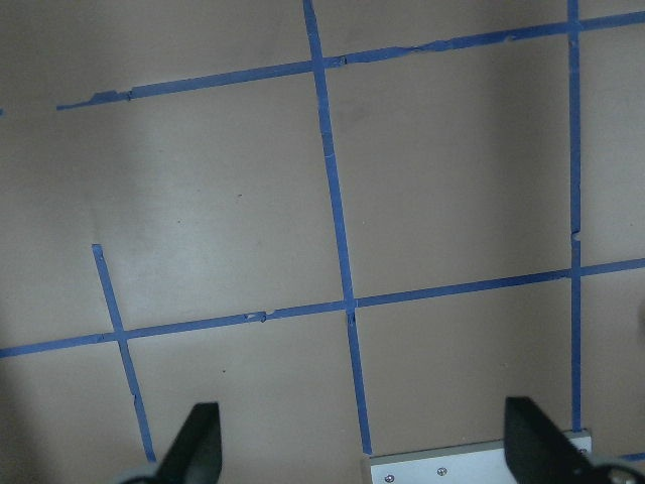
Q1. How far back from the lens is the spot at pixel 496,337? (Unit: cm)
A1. 50.5 cm.

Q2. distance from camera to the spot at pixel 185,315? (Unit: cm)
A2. 49.5 cm.

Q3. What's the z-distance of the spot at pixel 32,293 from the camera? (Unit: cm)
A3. 48.7 cm.

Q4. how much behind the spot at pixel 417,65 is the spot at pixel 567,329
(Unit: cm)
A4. 6.7 cm.

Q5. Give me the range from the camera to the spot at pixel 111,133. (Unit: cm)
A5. 44.9 cm.

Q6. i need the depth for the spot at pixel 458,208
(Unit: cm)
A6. 47.0 cm.

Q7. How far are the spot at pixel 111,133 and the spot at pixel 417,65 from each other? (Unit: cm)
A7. 29.8 cm.

